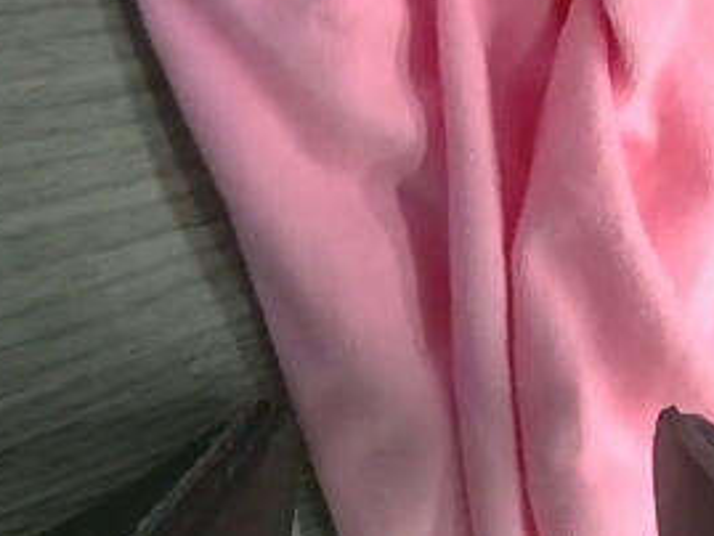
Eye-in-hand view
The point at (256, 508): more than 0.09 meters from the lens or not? yes
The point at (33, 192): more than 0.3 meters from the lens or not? no
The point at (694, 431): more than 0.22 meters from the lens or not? no
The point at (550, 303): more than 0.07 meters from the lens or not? yes
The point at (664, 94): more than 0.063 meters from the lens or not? yes
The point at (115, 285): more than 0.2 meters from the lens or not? no
